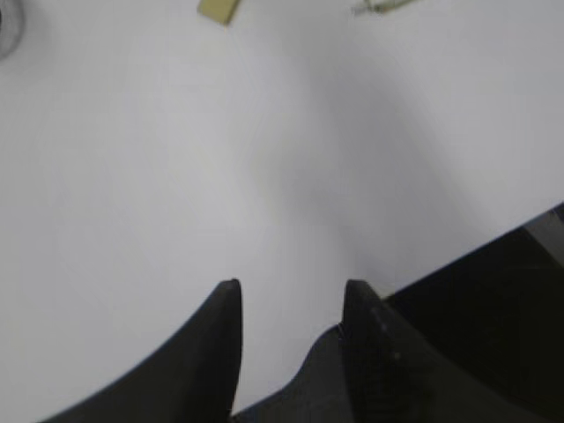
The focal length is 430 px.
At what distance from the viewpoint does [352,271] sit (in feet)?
1.034

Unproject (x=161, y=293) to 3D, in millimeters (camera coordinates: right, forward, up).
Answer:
(-89, 323, -72)

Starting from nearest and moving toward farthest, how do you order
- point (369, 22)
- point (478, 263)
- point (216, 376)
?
point (216, 376)
point (369, 22)
point (478, 263)

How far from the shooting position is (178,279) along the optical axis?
12.65 inches

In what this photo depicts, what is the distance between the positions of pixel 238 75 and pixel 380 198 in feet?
0.429

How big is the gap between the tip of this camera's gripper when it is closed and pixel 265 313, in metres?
0.210

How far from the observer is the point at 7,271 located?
12.80 inches

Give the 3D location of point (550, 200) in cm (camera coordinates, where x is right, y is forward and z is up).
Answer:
(18.5, 30.2, -0.3)

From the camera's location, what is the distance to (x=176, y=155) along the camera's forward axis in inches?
12.09

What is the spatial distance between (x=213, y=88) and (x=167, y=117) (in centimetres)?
3.8

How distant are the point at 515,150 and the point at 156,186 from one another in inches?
9.86

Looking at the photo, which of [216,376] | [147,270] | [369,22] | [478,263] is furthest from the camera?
[478,263]

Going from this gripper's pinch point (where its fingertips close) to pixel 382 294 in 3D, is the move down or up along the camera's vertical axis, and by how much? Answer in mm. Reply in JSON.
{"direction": "down", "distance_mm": 41}

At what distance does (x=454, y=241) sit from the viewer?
1.013 ft

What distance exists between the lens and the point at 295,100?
0.978 feet

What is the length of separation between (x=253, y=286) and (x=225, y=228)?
4.8 centimetres

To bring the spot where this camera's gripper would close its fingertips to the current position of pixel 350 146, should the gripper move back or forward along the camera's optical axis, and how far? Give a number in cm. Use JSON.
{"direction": "forward", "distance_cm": 18.1}

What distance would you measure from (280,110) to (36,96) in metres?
0.171

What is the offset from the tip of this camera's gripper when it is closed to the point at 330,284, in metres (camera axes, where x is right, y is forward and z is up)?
(0.034, 0.197, -0.033)

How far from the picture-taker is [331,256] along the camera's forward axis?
0.314 m

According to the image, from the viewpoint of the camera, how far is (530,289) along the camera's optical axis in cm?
53.5

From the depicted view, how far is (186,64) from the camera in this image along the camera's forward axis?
0.298 m

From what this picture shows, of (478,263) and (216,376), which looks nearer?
(216,376)

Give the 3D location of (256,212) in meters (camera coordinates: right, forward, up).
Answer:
(-0.018, 0.311, -0.012)

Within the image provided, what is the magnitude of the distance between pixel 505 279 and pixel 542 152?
0.300 meters

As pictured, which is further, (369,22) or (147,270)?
(147,270)

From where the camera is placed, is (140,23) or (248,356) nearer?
(140,23)
